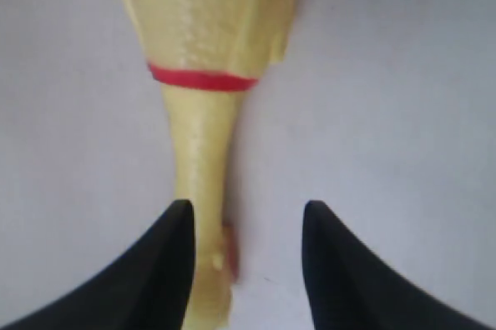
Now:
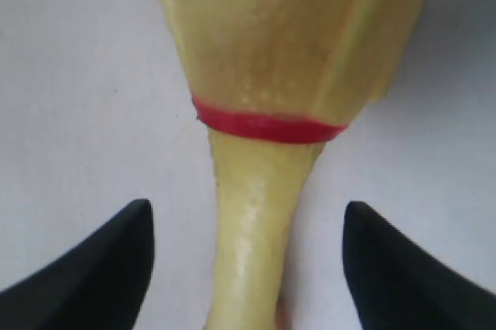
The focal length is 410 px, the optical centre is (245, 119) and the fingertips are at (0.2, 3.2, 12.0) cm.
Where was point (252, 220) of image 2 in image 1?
[195, 149]
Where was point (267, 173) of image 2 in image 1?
[202, 115]
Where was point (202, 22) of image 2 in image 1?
[150, 7]
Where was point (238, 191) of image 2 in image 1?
[182, 128]
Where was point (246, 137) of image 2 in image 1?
[185, 88]
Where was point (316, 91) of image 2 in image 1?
[229, 54]
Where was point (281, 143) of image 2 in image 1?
[211, 92]
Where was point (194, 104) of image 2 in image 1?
[148, 65]
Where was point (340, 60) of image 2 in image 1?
[243, 33]
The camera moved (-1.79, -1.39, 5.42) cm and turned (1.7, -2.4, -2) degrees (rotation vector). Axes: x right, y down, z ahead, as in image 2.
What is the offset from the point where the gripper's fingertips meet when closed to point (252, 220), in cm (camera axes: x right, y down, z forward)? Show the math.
Same point in image 1: (195, 149)
Lens distortion: small
Without the rotation = (195, 149) rotated by (-1.7, 2.4, 2) degrees = (211, 160)
Shift in y = 160 - 220 = -60 px
Pixels from centre = 160 - 119 = 41 px
Depth = (focal length * move down - pixels from centre * move ahead) / shift = (410 * (-1.39) - 41 * 5.42) / (-60) = (-569.9 - 222.22) / (-60) = -792.12 / (-60) = 13.2 cm
Right of the camera = (x - centre x) * depth / focal length = (252 - 245) * 13.2 / 410 = 0.2 cm
Down from the camera = (y - centre y) * depth / focal length = (220 - 119) * 13.2 / 410 = 3.3 cm
Offset = (right, down, depth) - fingertips = (0.2, 3.3, 13.2) - (0.2, 3.2, 12.0) = (0.0, 0.1, 1.2) cm
Between the fingers? maybe
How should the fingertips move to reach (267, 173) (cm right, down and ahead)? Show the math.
Same point in image 1: (202, 115)
Lens distortion: small
Without the rotation = (202, 115) rotated by (-1.7, 2.4, 2) degrees = (219, 126)
Shift in x = 219 - 267 = -48 px
Pixels from centre = 219 - 245 = -26 px
Depth = (focal length * move right - pixels from centre * move ahead) / shift = (410 * (-1.79) - (-26) * 5.42) / (-48) = (-733.9 - (-140.92)) / (-48) = -592.98 / (-48) = 12.4 cm
Right of the camera = (x - centre x) * depth / focal length = (267 - 245) * 12.4 / 410 = 0.7 cm
Down from the camera = (y - centre y) * depth / focal length = (173 - 119) * 12.4 / 410 = 1.6 cm
Offset = (right, down, depth) - fingertips = (0.7, 1.6, 12.4) - (0.2, 3.2, 12.0) = (0.5, -1.6, 0.4) cm
Between the fingers? maybe
